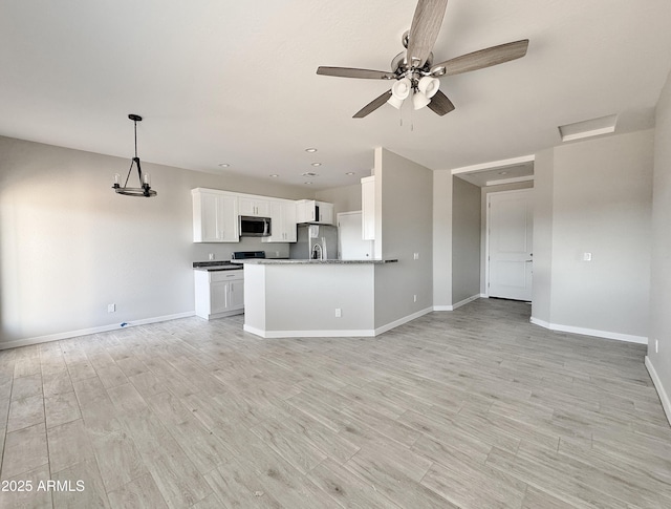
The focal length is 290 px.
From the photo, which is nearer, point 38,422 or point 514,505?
point 514,505

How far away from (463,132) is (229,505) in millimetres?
4126

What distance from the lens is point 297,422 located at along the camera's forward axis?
6.92ft

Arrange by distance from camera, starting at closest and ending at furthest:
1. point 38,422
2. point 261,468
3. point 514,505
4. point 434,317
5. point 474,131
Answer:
point 514,505, point 261,468, point 38,422, point 474,131, point 434,317

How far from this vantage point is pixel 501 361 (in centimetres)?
313

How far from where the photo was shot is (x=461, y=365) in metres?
3.04

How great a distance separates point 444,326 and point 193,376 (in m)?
3.45

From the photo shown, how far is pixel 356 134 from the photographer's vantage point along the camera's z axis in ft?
12.0

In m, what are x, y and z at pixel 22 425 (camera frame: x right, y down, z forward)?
(-2.28, 1.24, 2.10)

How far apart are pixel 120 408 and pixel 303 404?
1.46 metres

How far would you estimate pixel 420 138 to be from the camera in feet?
12.4

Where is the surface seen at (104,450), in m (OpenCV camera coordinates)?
(-1.47, 1.24, 1.83)

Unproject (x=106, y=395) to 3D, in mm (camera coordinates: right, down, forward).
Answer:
(-2002, 1228, 2516)

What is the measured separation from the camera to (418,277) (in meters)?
5.06

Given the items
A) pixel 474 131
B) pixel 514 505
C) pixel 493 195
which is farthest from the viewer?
pixel 493 195

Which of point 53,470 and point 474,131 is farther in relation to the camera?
point 474,131

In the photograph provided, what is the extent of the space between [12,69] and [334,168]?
157 inches

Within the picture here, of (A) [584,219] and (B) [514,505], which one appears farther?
(A) [584,219]

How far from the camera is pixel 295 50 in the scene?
81.1 inches

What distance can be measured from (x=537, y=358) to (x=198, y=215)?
17.9ft

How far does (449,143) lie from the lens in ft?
13.1

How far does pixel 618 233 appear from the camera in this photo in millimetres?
3758

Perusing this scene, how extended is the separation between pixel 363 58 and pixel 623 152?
3.84 metres
